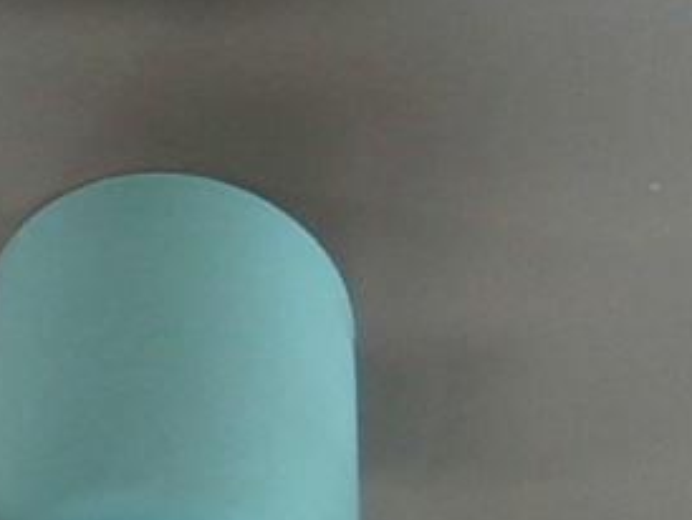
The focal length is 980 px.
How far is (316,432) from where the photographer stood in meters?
0.148

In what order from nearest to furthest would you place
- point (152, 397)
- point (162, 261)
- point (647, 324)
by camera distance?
point (152, 397)
point (162, 261)
point (647, 324)

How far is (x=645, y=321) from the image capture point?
0.689 ft

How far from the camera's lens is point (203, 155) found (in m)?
0.180

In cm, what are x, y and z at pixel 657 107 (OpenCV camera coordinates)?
(5.7, -2.8, 18.8)

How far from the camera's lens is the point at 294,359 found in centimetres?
15.7

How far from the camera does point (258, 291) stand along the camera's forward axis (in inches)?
6.48

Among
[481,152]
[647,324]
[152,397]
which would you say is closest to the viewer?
[152,397]

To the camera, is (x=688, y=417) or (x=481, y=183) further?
(x=688, y=417)

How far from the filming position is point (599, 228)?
0.198 m

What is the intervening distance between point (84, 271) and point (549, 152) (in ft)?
0.293

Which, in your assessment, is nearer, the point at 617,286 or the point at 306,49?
the point at 306,49

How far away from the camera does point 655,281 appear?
8.10 inches

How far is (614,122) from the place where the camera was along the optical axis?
18.8cm

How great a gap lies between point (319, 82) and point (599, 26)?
51mm

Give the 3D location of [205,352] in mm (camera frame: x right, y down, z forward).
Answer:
(-21, 14, 146)

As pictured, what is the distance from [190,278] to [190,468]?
4.4 centimetres

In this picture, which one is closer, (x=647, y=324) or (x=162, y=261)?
(x=162, y=261)

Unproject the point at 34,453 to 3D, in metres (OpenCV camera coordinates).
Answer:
(-0.042, 0.026, 0.128)

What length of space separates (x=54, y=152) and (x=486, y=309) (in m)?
0.092

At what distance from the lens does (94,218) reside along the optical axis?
0.174 m

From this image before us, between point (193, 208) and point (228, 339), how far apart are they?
1.43 inches

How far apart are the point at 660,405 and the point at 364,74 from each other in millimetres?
101
